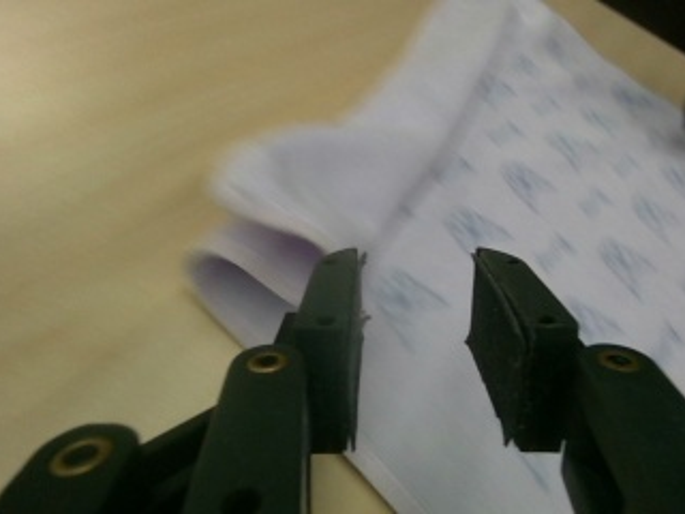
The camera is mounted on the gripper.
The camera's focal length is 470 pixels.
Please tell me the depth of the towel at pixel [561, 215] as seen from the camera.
23.6 cm
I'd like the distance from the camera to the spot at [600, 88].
31.6 cm
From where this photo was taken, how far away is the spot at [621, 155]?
27.8 cm
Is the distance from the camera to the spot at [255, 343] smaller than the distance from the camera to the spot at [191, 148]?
Yes
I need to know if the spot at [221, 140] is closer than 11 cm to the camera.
No
